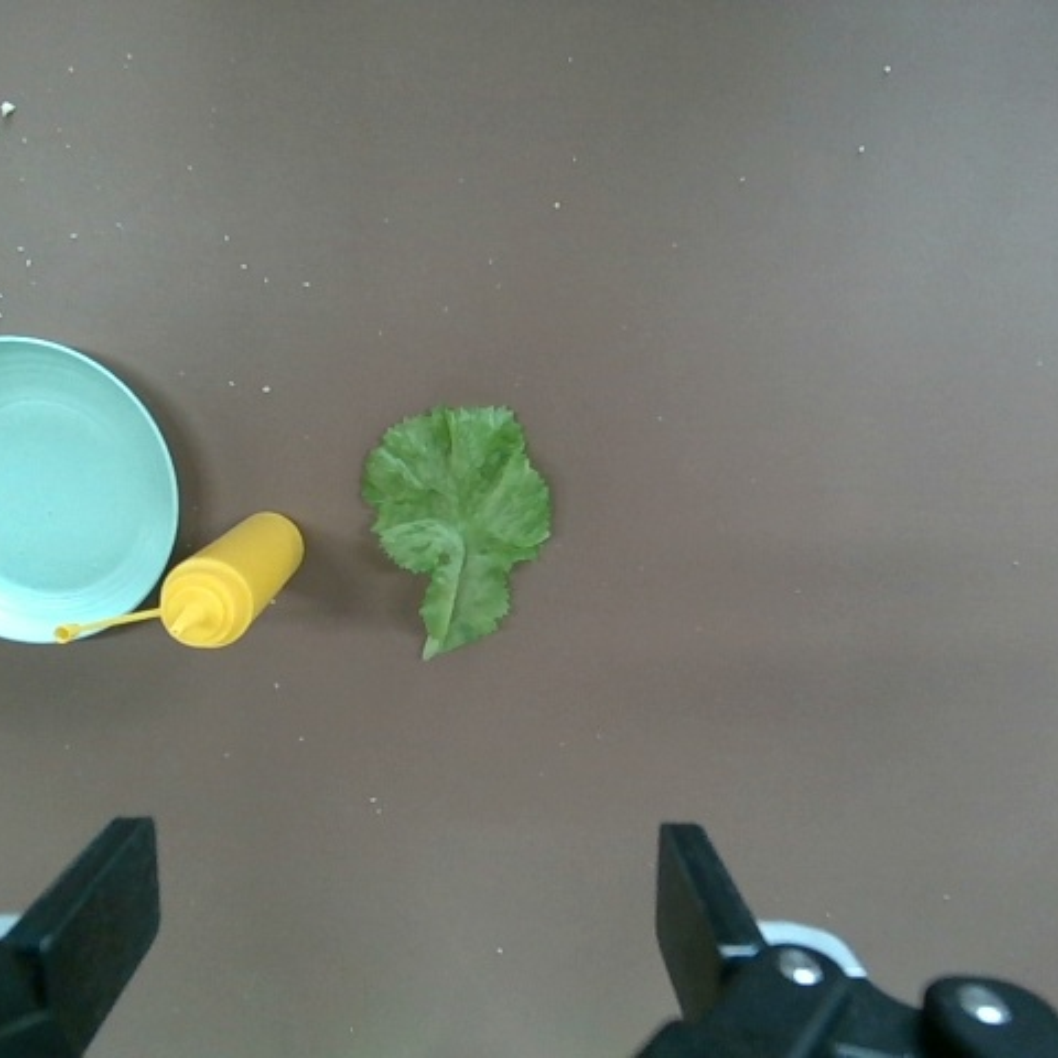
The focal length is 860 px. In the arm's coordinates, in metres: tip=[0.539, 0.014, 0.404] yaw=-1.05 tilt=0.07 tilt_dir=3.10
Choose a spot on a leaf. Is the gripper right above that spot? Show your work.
Leaf: at (455, 490)
Going straight down, the gripper lands at: (471, 520)
Gap right in the picture: about -0.011 m
Gap up in the picture: about 0.020 m
Picture right, in the arm's axes = (cos(yaw), sin(yaw)) = (cos(-1.05), sin(-1.05)) = (0.498, -0.867)
Picture up, in the arm's axes = (-sin(yaw), cos(yaw)) = (0.867, 0.498)
Move = gap right * picture right + gap up * picture up = -0.011 * (0.498, -0.867) + 0.020 * (0.867, 0.498) = (0.012, 0.019) m
New position = tip + move = (0.539, 0.014) + (0.012, 0.019) = (0.551, 0.033) m
Length of the move = sqrt(0.012^2 + 0.019^2) = 0.022 m
Lined up (within 0.02 m)? 0.022 >= 0.02, so no
